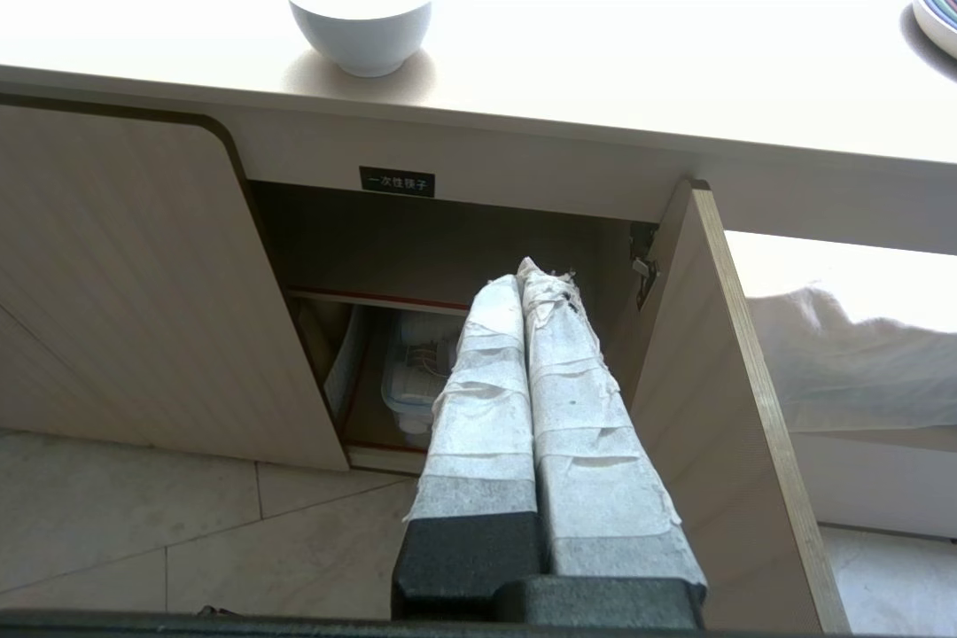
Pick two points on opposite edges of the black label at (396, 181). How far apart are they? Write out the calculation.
Real size: about 6.7 cm
Endpoints: (360, 178), (434, 186)
Size in the image = sqrt((434 - 360)^2 + (186 - 178)^2) = 74 px
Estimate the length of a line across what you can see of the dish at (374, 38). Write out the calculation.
Real size: about 8.4 cm
Endpoints: (307, 38), (424, 38)
Size in the image = 424 - 307 = 117 px
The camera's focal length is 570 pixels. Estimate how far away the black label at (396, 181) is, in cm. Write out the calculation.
Distance = focal length * real size / size in the image = 570 * 6.7 / 74 = 51.6 cm
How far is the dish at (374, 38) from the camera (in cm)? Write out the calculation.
Distance = focal length * real size / size in the image = 570 * 8.4 / 117 = 40.9 cm
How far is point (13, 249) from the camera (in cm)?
64.3
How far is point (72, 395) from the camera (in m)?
1.001
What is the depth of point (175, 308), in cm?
70.7
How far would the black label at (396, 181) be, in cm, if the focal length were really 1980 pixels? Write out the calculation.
Distance = focal length * real size / size in the image = 1980 * 6.7 / 74 = 179.3 cm
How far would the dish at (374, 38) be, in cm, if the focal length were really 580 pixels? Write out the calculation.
Distance = focal length * real size / size in the image = 580 * 8.4 / 117 = 41.6 cm
